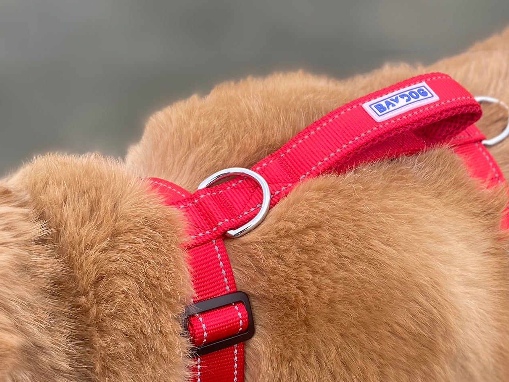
Query: I'd like the distance from the camera to the red dog harness. [inches] Round it.
Result: Around 17 in
